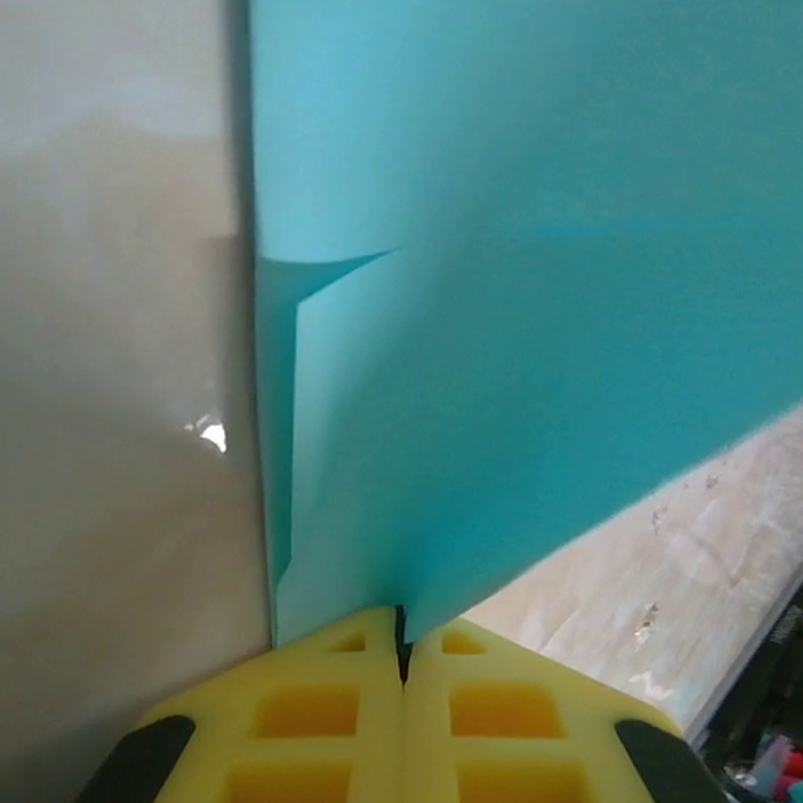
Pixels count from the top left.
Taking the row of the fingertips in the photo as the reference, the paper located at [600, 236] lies above it.
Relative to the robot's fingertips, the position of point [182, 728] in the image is lower.
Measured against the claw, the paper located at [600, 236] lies right.
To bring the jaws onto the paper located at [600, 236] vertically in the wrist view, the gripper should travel 0.057 m up.
